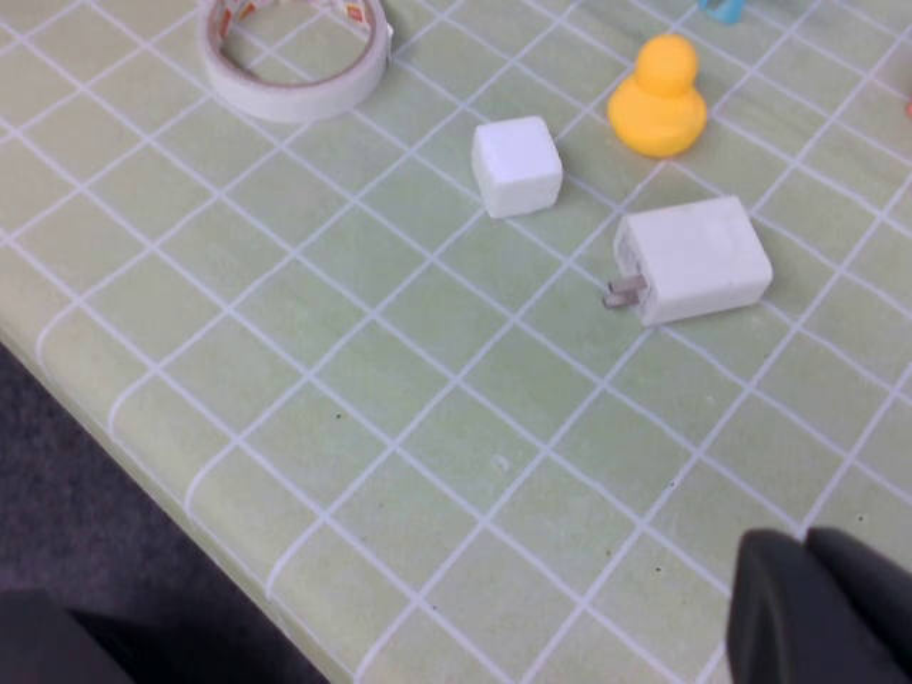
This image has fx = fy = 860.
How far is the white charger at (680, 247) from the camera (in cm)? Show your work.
Real size ≈ 4.9 cm
Edge pixels: (673, 207), (693, 315)
Apparent size = √((693 − 673)² + (315 − 207)²) = 110 px
Depth = focal length × real size ÷ apparent size = 860 × 4.9 ÷ 110 = 38.3 cm
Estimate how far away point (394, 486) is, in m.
0.349
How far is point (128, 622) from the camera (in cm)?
102.3
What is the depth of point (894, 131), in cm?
45.0
